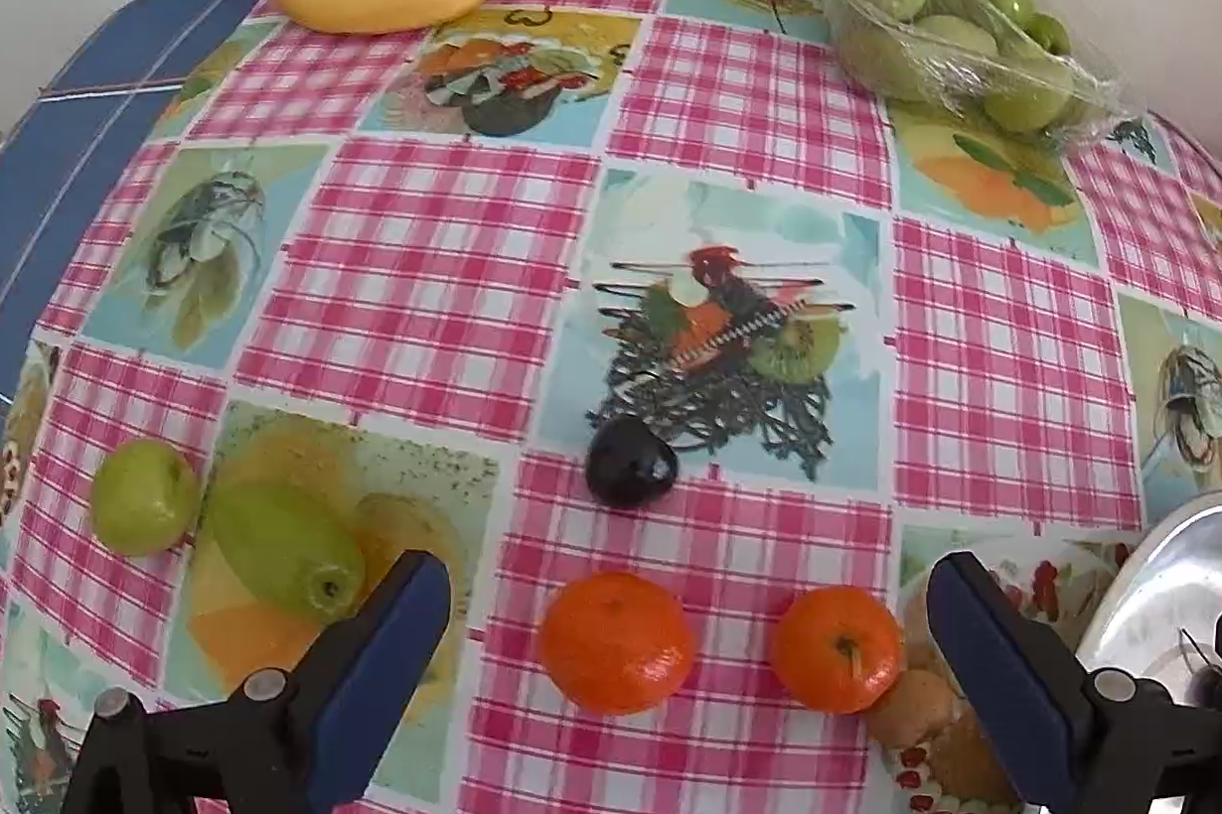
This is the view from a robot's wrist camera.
- lens-to-small brown fruit distance: 149 mm.
- the dark plum_width: 26 mm.
- depth of the dark plum: 174 mm.
